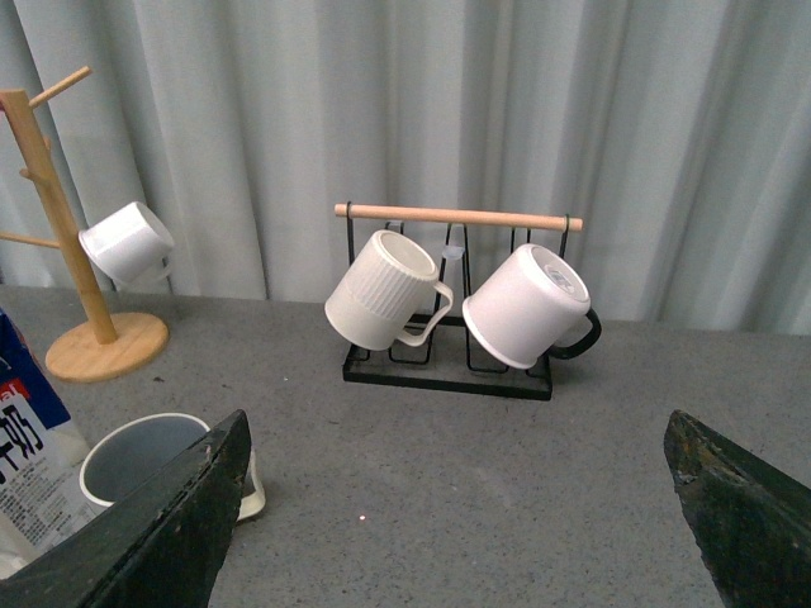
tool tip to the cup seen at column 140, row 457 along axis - 7.5 inches.
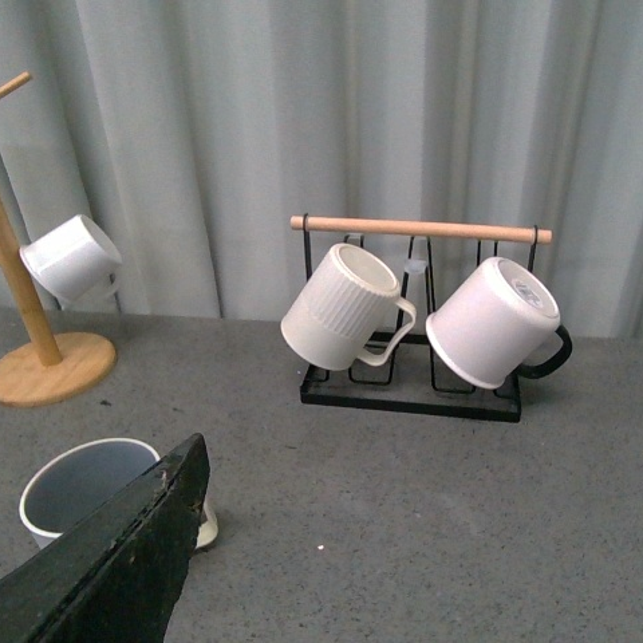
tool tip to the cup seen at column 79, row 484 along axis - 7.4 inches.
